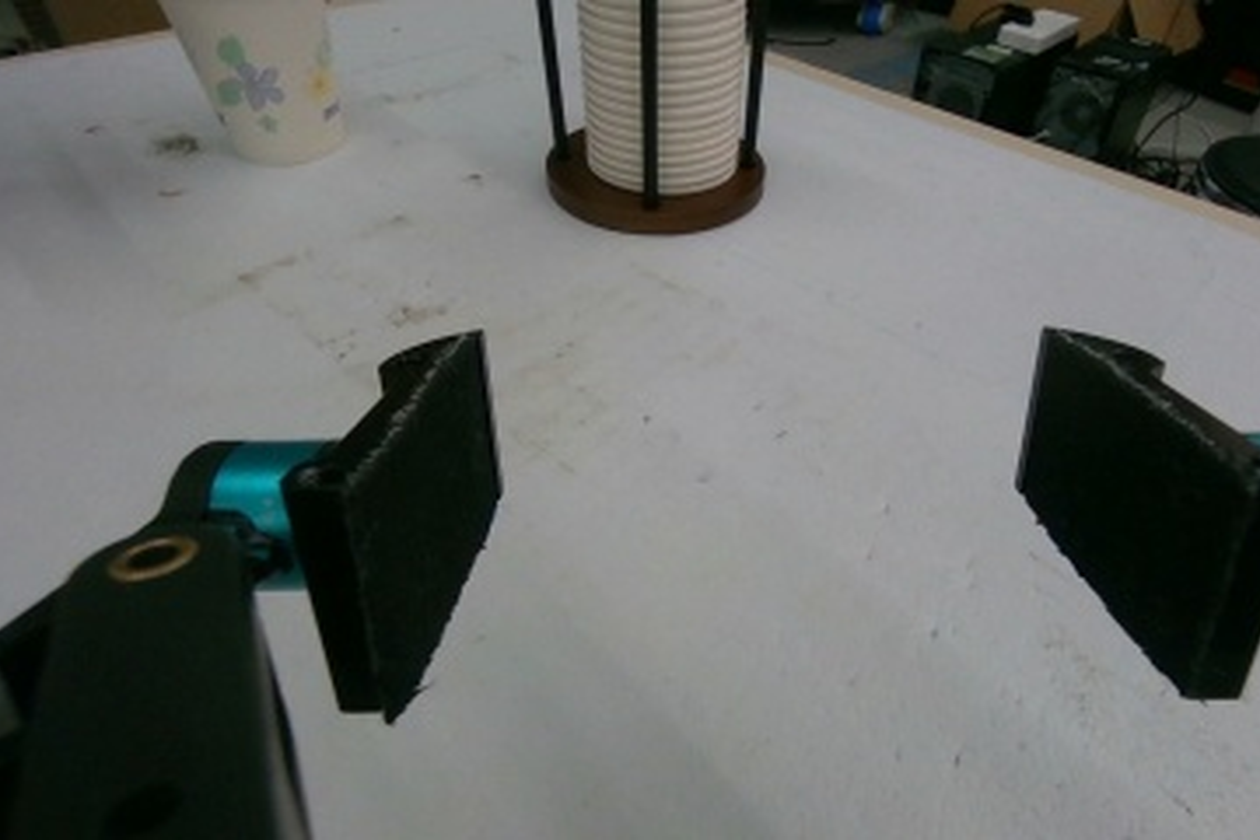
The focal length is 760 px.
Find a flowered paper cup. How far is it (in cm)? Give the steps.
Location: (253, 43)
Edge pixels: (204, 86), (331, 66)
Size in the image = √((331 - 204)² + (86 - 66)²) = 129 px
True size ≈ 5.7 cm
Depth = focal length × true size / size in the image = 760 × 5.7 / 129 = 33.6 cm
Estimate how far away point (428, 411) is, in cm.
9.0
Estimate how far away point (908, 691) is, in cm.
18.6
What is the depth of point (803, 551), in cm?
21.7
